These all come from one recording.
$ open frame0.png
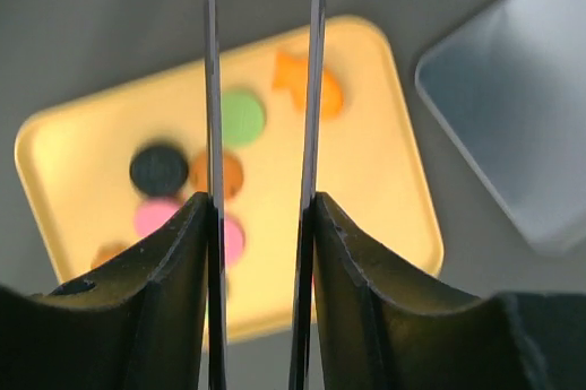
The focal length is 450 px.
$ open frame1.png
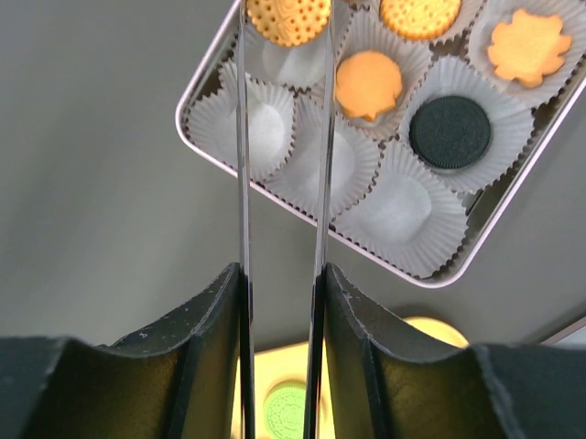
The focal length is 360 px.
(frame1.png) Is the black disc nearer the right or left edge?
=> right
